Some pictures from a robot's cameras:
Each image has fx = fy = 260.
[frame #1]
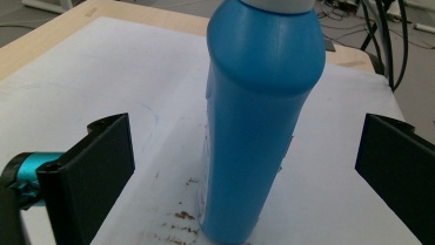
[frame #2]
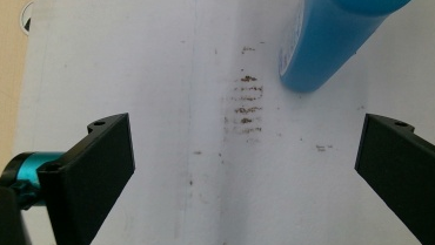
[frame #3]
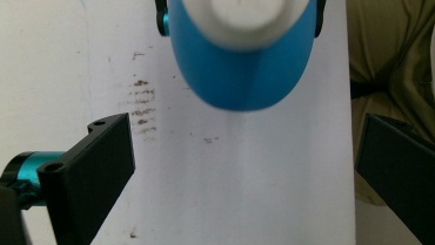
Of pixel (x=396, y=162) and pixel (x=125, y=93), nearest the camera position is pixel (x=396, y=162).
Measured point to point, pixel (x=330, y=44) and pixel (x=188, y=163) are 21.1 centimetres apart.
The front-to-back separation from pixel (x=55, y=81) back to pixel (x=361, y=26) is 8.9 centimetres.
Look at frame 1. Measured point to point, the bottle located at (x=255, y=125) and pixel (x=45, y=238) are 18.5 centimetres apart.
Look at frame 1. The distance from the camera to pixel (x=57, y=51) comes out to 36.8 centimetres.
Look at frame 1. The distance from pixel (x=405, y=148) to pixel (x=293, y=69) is 4.5 centimetres.
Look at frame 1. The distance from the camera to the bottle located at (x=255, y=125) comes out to 11.4 centimetres.
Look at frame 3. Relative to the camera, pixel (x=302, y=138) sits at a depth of 28.8 centimetres.
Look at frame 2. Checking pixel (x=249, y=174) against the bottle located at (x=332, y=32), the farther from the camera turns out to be pixel (x=249, y=174).
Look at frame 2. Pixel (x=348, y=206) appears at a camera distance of 24.8 centimetres.
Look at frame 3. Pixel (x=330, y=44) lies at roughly 28.4 centimetres from the camera.
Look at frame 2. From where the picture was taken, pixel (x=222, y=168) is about 26.5 centimetres away.
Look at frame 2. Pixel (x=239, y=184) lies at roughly 26.2 centimetres from the camera.
